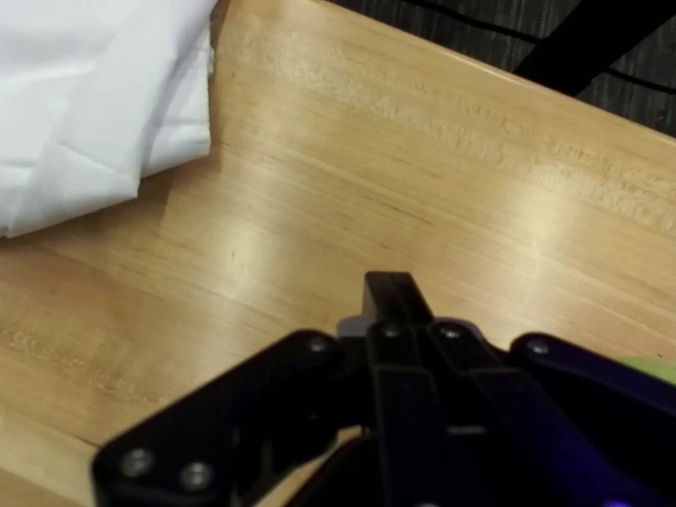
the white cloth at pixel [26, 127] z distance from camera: 22 cm
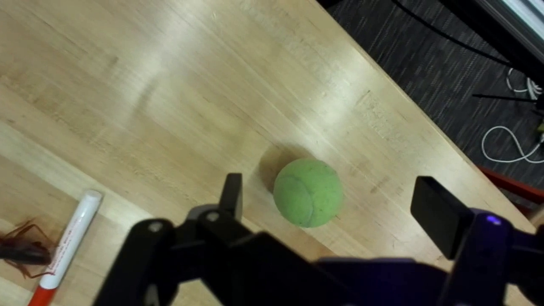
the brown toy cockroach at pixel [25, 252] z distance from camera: 28 cm
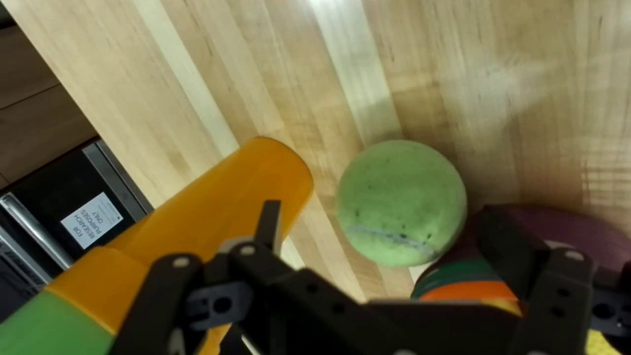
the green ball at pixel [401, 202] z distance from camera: 16 cm
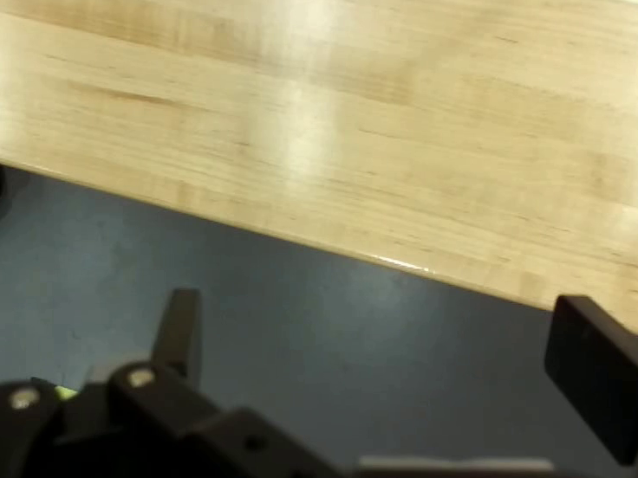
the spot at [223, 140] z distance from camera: 40 cm
